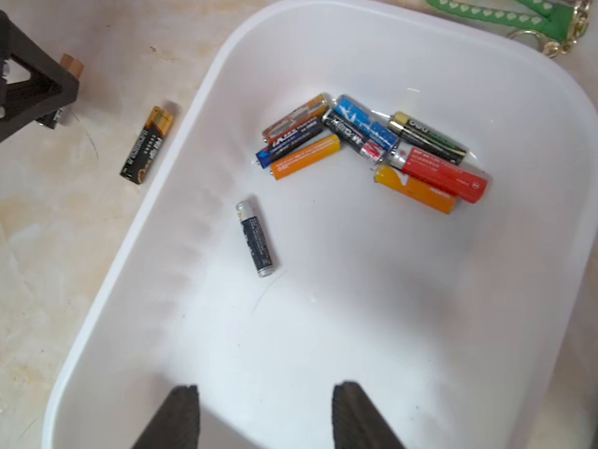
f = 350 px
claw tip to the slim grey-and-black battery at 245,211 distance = 13.2 centimeters
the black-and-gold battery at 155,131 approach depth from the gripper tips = 16.8 centimeters
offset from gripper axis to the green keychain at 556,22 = 16.9 centimeters to the right; 9.1 centimeters up
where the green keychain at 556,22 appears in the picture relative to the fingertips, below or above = above
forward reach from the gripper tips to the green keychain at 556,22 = 16.5 centimeters
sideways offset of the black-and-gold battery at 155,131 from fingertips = 7.2 centimeters to the left
